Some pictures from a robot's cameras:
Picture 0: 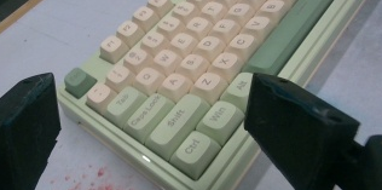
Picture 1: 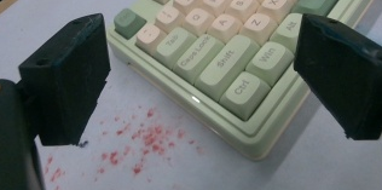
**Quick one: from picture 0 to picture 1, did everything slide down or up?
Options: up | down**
up

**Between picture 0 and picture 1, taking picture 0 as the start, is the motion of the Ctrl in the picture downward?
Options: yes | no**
no

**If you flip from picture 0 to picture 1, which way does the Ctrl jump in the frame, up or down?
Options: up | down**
up

